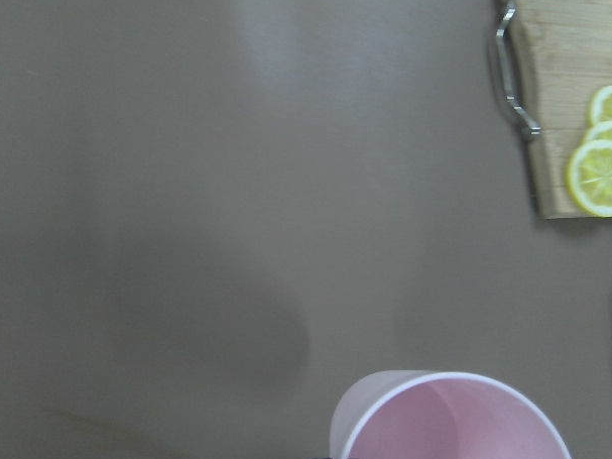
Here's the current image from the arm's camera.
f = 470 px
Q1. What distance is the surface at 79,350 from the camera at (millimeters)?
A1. about 261 mm

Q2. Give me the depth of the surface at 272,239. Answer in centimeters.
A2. about 30.0 cm

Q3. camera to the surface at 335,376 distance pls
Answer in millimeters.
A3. about 291 mm

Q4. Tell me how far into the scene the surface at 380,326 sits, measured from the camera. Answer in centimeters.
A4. about 30.4 cm

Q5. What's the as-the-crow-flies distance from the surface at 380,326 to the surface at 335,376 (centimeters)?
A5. about 4.4 cm

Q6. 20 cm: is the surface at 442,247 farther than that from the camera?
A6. yes

